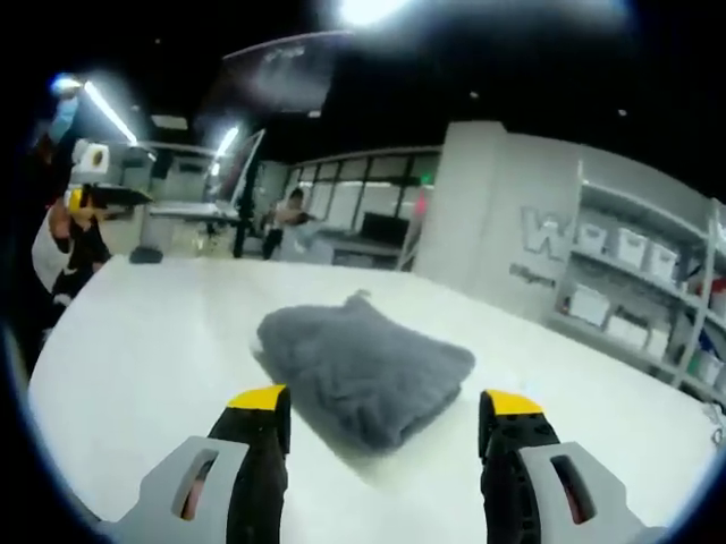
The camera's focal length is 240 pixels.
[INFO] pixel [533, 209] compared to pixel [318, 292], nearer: Pixel [318, 292]
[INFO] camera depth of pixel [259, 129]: 55.4 cm
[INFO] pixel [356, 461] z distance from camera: 14.9 cm
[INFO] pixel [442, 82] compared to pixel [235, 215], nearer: Pixel [235, 215]
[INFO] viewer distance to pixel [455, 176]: 277.6 cm
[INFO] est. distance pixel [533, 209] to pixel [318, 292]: 276.8 cm
